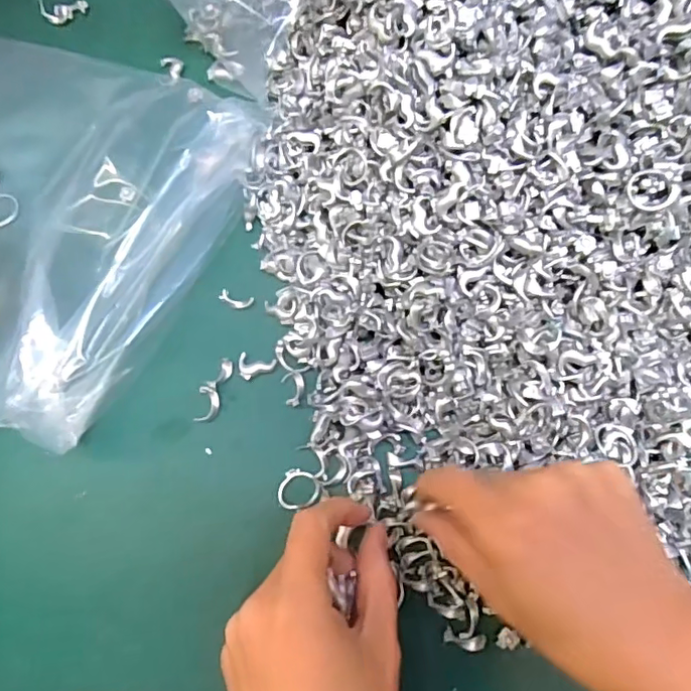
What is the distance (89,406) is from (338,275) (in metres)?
0.141

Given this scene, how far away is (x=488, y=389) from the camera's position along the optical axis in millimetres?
290

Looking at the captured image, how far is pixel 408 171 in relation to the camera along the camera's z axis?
285 mm

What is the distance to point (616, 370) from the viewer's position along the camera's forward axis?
28.6cm

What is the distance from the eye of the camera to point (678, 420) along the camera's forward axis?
0.288 m

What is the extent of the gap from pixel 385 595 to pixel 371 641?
0.068 ft

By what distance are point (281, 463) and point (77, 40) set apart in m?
0.299

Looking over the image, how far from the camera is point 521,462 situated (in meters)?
0.292

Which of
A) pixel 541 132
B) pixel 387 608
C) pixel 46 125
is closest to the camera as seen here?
pixel 387 608

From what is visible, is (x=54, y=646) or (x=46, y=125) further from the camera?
(x=46, y=125)

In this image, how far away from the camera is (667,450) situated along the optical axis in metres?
0.286

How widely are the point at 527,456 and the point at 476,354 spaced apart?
58 mm

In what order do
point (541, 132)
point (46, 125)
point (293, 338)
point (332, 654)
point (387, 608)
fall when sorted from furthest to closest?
1. point (46, 125)
2. point (293, 338)
3. point (541, 132)
4. point (387, 608)
5. point (332, 654)

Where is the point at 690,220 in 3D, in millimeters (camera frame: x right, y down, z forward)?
(162, -59, 272)

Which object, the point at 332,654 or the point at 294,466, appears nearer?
the point at 332,654

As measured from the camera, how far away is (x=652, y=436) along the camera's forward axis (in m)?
0.293

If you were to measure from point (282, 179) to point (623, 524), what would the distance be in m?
0.237

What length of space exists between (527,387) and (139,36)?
1.053ft

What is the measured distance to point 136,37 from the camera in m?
0.370

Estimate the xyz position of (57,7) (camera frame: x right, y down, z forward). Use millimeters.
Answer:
(-184, -216, 371)

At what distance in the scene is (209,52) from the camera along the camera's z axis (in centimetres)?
36.2

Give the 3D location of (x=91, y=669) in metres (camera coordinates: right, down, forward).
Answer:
(-0.118, 0.151, 0.271)

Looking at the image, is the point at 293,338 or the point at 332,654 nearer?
the point at 332,654
